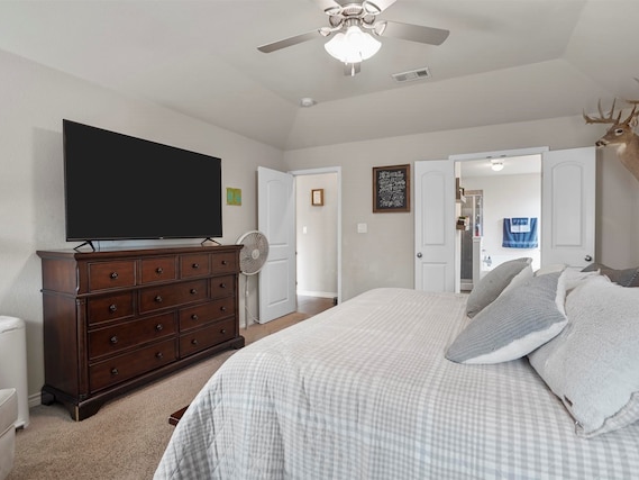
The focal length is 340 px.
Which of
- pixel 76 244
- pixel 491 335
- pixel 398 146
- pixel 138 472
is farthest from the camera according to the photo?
pixel 398 146

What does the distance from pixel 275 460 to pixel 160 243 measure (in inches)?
103

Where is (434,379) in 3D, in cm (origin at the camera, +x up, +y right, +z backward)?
(-44, 36, -104)

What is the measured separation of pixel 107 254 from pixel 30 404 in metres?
1.14

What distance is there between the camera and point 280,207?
14.7ft

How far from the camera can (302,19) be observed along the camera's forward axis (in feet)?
7.74

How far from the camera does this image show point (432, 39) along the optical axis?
1.90m

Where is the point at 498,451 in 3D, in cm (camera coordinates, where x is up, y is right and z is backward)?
(-52, 44, -80)

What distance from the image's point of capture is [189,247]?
284 centimetres

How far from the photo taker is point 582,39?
2.40 meters

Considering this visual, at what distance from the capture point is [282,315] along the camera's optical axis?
180 inches

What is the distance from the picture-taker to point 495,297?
1784 millimetres

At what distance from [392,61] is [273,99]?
1.36 meters

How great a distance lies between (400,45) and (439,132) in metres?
1.49

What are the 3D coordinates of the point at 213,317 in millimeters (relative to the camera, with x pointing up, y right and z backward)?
(-705, -954, -3103)

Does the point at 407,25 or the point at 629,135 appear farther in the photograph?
the point at 629,135

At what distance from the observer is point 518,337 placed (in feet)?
3.57

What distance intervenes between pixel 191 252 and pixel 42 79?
1.54 meters

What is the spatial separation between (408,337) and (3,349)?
2251 mm

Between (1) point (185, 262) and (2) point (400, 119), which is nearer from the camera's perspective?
(1) point (185, 262)

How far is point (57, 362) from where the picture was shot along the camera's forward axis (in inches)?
90.6

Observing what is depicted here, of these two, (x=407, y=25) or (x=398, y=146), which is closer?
(x=407, y=25)

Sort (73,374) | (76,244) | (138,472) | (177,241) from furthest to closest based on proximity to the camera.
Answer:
(177,241) → (76,244) → (73,374) → (138,472)
